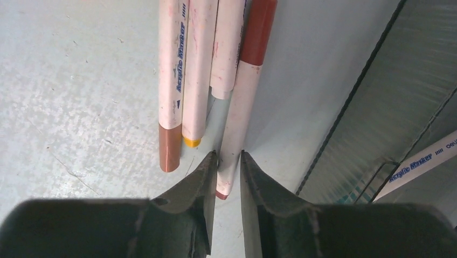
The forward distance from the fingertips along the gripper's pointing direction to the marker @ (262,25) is 0.023 meters.
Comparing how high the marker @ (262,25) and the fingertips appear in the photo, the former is higher.
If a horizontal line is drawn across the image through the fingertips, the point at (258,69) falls above it.
